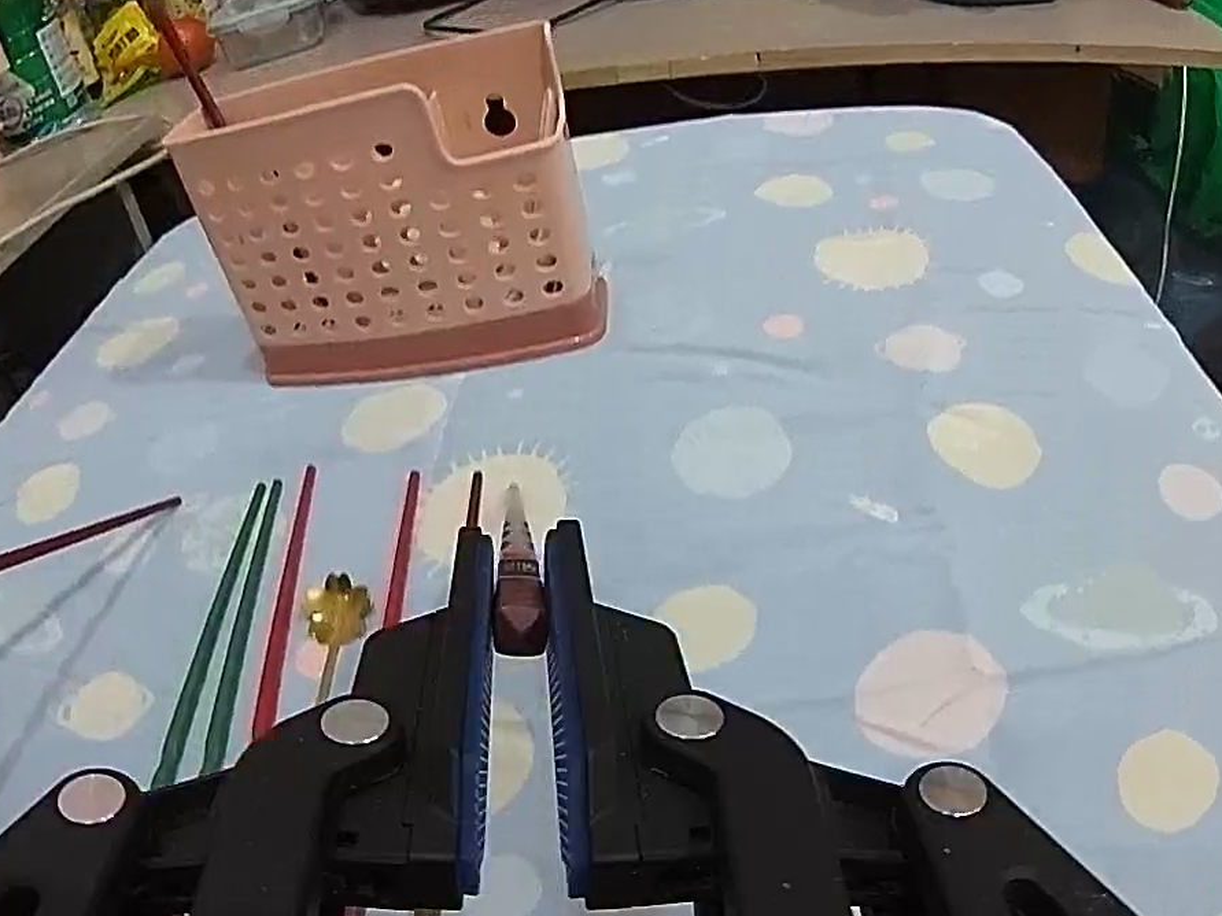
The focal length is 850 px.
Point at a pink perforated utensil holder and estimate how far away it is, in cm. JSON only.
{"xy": [395, 233], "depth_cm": 38.1}
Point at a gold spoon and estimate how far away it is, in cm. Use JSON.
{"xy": [340, 609], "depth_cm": 30.2}
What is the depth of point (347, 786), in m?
0.069
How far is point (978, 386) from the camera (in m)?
0.322
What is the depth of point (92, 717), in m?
0.285
